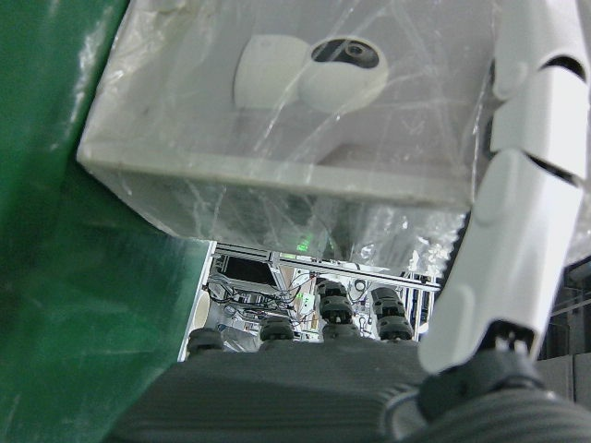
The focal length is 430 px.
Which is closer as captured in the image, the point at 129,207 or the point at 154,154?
the point at 154,154

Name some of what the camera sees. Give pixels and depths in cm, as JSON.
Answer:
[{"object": "box", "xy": [295, 112], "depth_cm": 11.1}]

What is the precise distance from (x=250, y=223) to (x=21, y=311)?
70 mm

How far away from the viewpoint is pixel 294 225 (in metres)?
0.135

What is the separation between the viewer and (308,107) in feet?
0.363

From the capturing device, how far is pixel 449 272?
0.278 ft

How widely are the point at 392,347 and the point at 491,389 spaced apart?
3.4 cm

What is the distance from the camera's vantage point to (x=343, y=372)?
0.086m

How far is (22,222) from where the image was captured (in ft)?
0.357

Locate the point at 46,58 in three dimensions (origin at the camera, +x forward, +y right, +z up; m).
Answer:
(0.104, -0.061, 0.041)

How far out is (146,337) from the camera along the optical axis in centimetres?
21.0

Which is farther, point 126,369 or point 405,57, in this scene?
point 126,369

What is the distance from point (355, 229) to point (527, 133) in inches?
2.40

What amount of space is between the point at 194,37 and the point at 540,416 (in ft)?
0.395

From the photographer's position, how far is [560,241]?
7.1 centimetres

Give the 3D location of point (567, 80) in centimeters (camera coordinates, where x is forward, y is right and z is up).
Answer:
(7.6, 4.8, 2.6)

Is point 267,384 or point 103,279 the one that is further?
point 103,279

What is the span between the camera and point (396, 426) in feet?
0.234
